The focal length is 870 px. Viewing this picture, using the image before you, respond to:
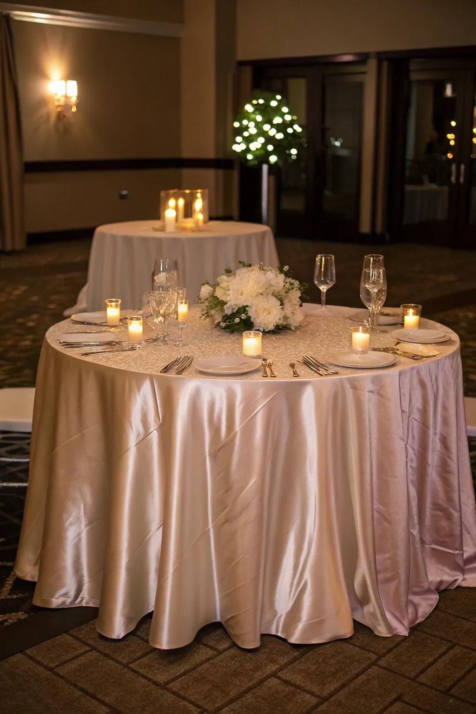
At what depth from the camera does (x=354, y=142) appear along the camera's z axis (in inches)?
479

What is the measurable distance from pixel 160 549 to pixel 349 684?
652 mm

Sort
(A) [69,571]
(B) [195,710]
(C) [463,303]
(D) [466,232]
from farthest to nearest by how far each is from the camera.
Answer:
(D) [466,232] > (C) [463,303] > (A) [69,571] > (B) [195,710]

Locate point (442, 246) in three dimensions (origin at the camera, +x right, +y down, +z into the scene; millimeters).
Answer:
(2778, -1504, 11789)

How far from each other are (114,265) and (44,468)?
3223mm

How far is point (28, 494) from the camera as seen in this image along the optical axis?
2957 mm

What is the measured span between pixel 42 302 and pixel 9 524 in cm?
466

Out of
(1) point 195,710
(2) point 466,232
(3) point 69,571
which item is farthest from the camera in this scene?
(2) point 466,232

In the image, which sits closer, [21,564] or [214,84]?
[21,564]

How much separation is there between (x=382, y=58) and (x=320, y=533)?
998cm

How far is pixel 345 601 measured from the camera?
8.42ft

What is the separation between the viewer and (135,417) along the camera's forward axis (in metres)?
2.50

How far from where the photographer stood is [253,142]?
9805mm

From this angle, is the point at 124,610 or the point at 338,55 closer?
the point at 124,610

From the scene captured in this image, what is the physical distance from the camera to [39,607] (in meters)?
2.77

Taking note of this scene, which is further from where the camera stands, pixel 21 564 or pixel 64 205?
pixel 64 205

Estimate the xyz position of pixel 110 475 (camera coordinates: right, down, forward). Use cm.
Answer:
(-39, 36, 265)

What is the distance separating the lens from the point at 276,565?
258cm

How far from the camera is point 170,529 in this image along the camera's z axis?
2.46m

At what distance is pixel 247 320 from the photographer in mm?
2982

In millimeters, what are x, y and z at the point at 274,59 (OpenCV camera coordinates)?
(524, -4265, 12469)

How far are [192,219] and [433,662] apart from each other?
4.26 metres

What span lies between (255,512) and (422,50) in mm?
9829
